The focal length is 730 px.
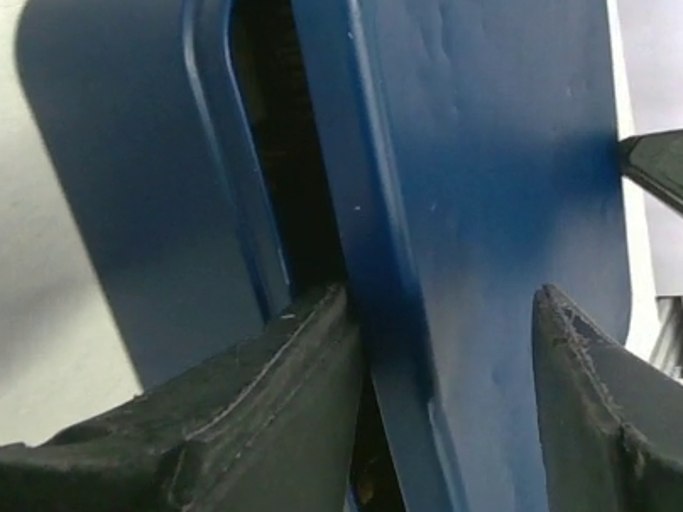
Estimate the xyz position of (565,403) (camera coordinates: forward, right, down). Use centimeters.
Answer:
(9.4, 2.9, 1.9)

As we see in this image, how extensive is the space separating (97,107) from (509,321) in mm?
97

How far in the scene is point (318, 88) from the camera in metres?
0.118

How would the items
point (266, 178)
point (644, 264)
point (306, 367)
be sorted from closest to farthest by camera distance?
point (306, 367), point (266, 178), point (644, 264)

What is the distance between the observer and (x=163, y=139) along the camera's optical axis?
13.6 centimetres

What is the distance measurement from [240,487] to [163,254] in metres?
0.082

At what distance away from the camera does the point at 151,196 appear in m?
0.147

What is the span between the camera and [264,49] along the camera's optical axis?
0.424ft

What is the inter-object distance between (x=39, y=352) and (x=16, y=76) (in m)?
0.059

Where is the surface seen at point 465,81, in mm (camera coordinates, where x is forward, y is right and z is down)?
(145, 25, -35)

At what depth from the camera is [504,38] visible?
16.3 cm

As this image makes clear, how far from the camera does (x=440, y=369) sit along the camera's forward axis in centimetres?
13.5

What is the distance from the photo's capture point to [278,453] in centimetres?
9.4

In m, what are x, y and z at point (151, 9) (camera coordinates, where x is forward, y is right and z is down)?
(0.128, -0.032, -0.042)

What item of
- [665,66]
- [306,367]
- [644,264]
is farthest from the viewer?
[644,264]

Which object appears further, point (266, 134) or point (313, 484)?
point (266, 134)

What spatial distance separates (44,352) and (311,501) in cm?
8.5

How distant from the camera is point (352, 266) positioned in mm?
129

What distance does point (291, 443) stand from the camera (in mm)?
100

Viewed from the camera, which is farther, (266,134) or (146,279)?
(146,279)

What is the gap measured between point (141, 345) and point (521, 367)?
89 millimetres

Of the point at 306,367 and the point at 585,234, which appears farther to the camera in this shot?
the point at 585,234

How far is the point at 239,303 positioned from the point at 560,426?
0.069 metres
